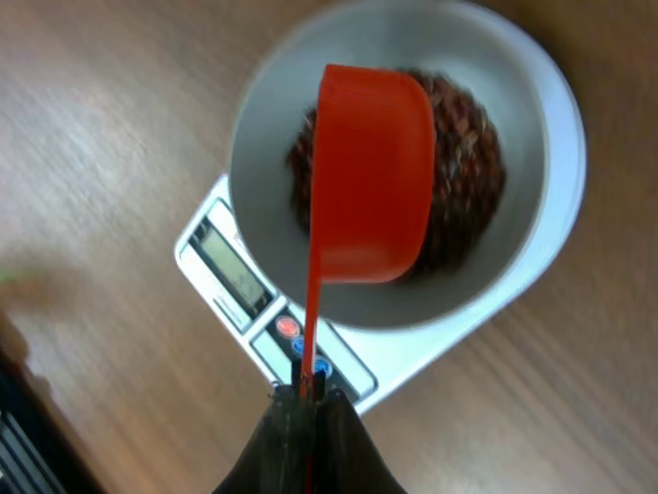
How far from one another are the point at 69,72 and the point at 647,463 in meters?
0.43

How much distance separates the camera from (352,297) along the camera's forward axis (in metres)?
0.19

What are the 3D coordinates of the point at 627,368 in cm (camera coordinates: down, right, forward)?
(5.8, 14.2, 21.4)

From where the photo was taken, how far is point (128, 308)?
33.0cm

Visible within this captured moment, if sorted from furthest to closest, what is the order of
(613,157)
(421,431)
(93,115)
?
(93,115) > (421,431) > (613,157)

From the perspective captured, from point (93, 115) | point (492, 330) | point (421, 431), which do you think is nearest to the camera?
point (492, 330)

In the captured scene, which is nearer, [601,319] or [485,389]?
[601,319]

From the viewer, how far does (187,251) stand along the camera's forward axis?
0.928 feet

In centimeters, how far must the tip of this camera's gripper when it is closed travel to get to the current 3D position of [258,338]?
18.2

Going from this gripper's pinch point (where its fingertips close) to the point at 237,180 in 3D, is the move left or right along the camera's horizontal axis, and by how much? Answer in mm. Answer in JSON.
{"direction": "left", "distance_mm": 36}

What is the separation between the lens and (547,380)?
0.23 metres

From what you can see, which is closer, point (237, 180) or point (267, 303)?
point (237, 180)

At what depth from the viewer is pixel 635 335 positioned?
211 mm

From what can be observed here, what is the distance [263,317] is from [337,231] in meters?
0.19

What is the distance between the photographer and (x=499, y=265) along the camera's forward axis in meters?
0.15

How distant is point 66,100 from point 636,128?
366 millimetres

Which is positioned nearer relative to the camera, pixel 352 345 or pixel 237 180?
pixel 237 180

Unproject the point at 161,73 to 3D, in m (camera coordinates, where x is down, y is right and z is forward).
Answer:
(-0.117, -0.113, 0.295)

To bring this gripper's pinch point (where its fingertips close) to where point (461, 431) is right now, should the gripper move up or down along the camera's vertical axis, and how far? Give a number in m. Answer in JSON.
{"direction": "down", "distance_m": 0.067}

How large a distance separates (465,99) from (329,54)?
0.192 feet

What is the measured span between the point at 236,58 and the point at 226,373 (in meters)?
0.21

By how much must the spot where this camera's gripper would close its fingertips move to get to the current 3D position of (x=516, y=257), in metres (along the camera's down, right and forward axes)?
(-0.031, 0.063, 0.051)

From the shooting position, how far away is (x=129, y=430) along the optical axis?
0.35 meters

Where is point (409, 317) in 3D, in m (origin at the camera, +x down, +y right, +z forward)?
(0.026, 0.030, 0.168)

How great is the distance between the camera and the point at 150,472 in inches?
13.50

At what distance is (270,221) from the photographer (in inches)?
7.70

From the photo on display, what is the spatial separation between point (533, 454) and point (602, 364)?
0.197ft
